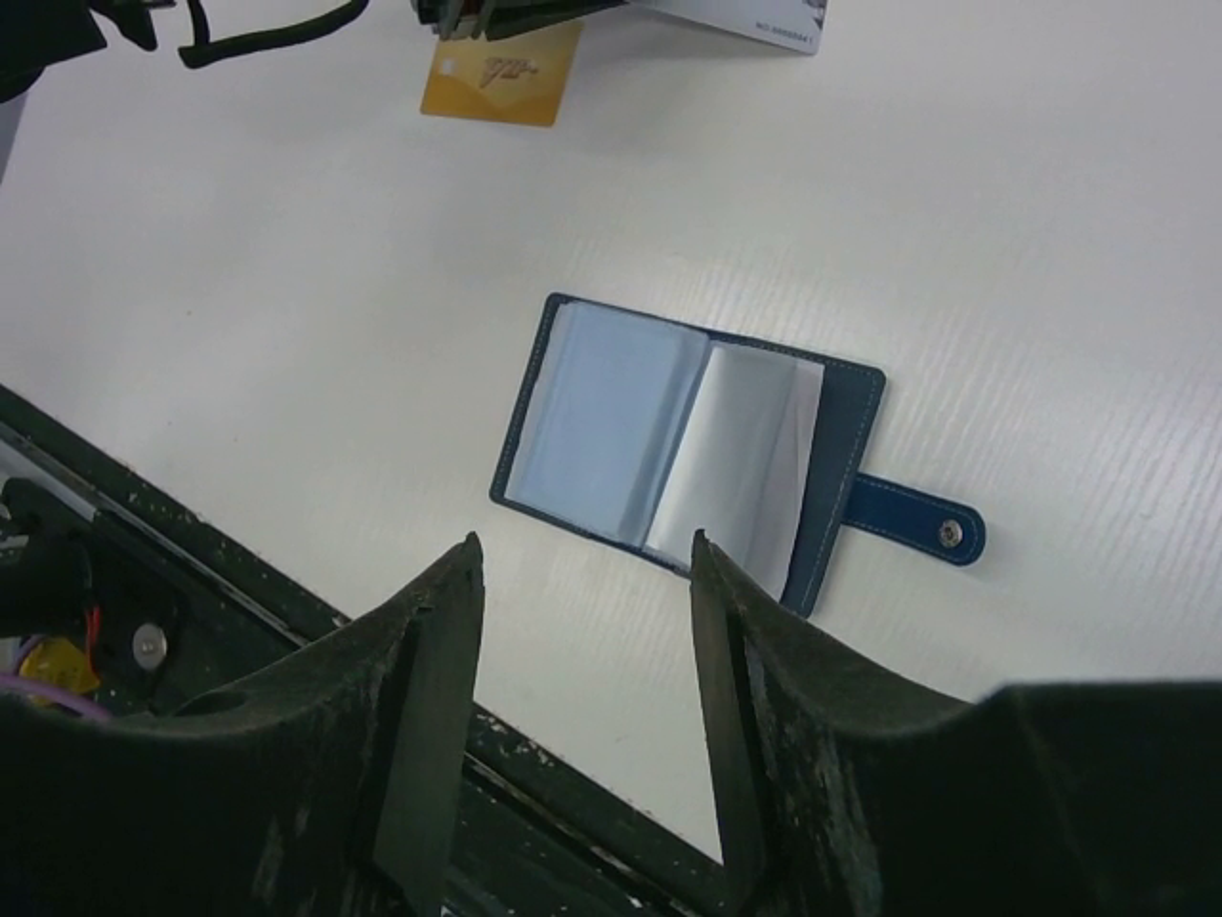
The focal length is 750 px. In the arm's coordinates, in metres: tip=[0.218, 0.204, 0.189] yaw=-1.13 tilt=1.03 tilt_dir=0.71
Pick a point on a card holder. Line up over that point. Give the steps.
Card holder: at (655, 428)
Going straight down, the gripper lands at: (766, 550)
Offset right in the picture ~ -0.047 m
Offset up in the picture ~ 0.052 m
Picture right, in the arm's axes = (cos(yaw), sin(yaw)) = (cos(-1.13), sin(-1.13)) = (0.427, -0.904)
Picture up, in the arm's axes = (-sin(yaw), cos(yaw)) = (0.904, 0.427)
Move = offset right * picture right + offset up * picture up = -0.047 * (0.427, -0.904) + 0.052 * (0.904, 0.427) = (0.027, 0.065) m
New position = tip + move = (0.218, 0.204) + (0.027, 0.065) = (0.245, 0.269) m
Length of the move = sqrt(0.027**2 + 0.065**2) = 0.070 m
Lined up before moving (within 0.02 m)? 0.070 >= 0.02, so no
